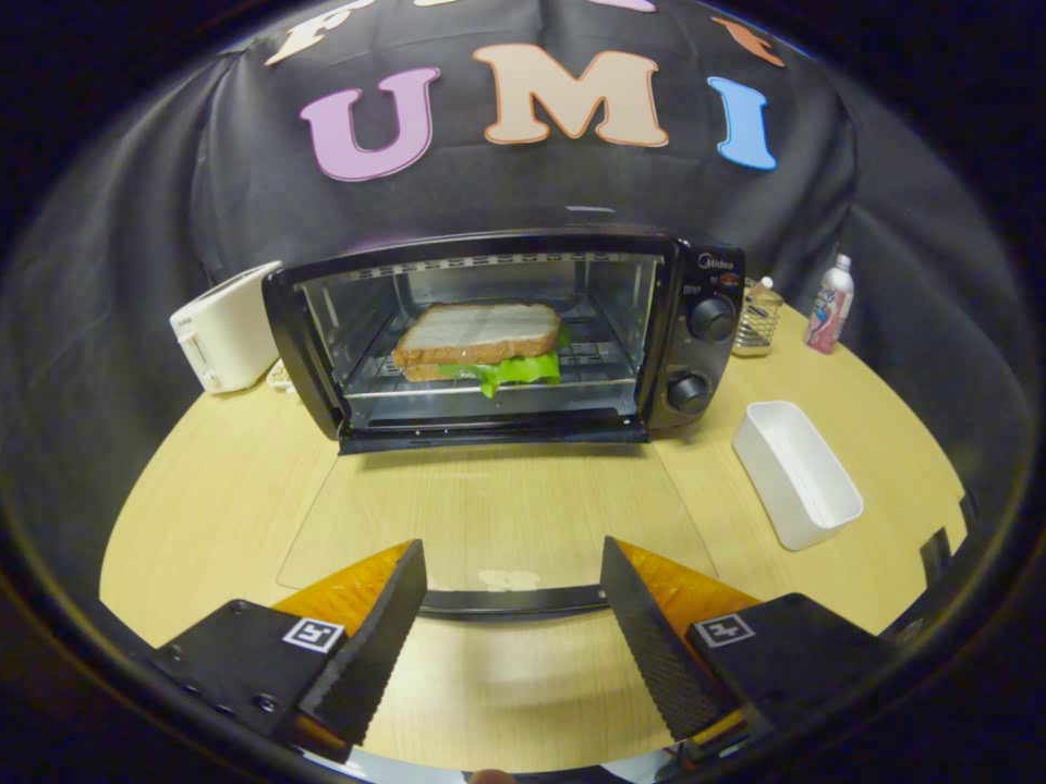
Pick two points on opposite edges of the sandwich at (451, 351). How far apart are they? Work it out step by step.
True size ≈ 11.9 cm
Edge pixels: (393, 351), (556, 351)
Apparent size = 556 - 393 = 163 px
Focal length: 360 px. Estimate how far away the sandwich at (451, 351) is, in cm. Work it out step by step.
Distance from the camera = focal length · true size / apparent size = 360 · 11.9 / 163 = 26.3 cm
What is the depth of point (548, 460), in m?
0.289
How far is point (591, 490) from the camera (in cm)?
26.3
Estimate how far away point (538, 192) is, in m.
0.552
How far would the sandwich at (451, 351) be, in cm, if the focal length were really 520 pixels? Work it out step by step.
Distance from the camera = focal length · true size / apparent size = 520 · 11.9 / 163 = 38.0 cm
